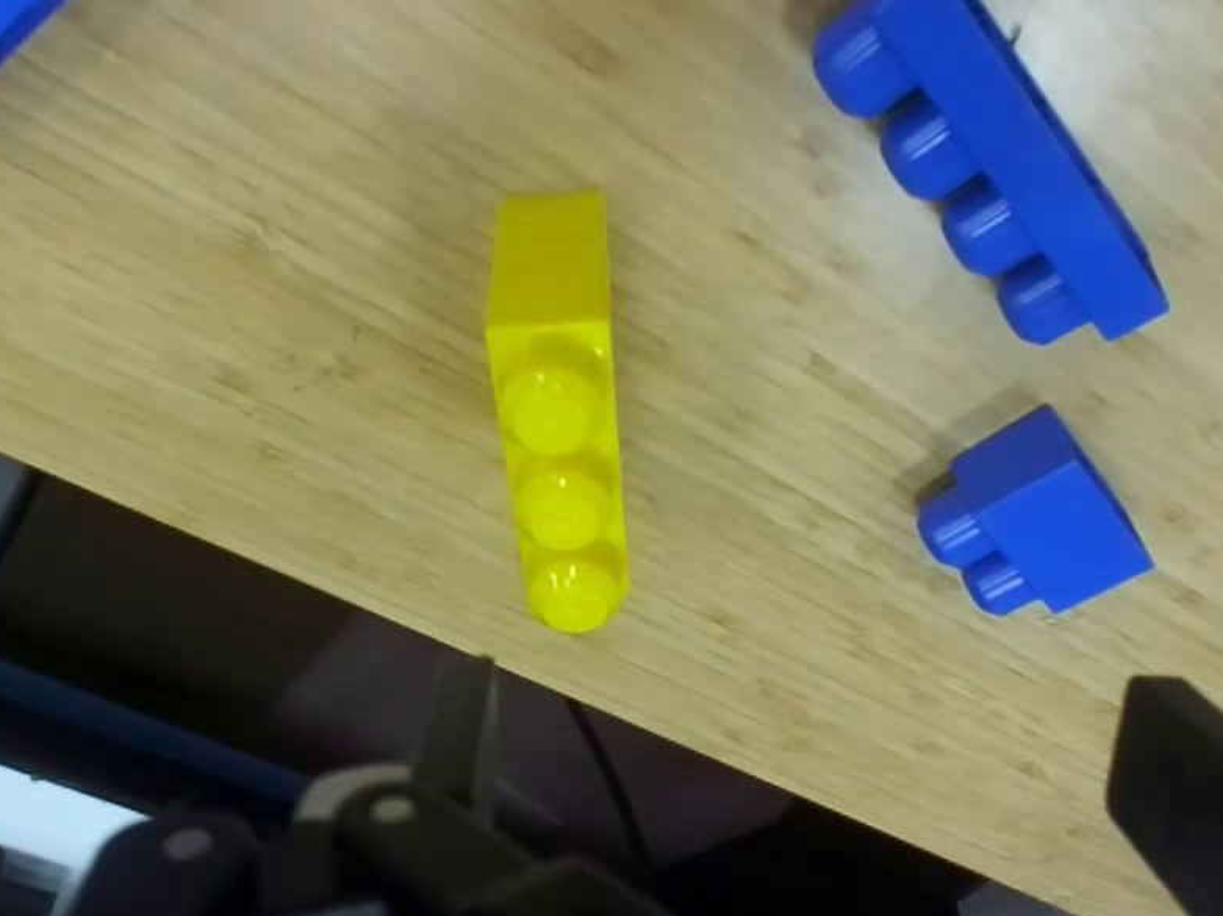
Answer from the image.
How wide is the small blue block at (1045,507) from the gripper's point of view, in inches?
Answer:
It measures about 2.2 in.
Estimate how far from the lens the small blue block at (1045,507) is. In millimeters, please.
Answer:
It's roughly 379 mm from the lens.
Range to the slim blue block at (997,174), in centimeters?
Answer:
About 29.7 cm.
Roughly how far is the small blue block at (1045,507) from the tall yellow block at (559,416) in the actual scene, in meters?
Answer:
About 0.188 m, straight-line.
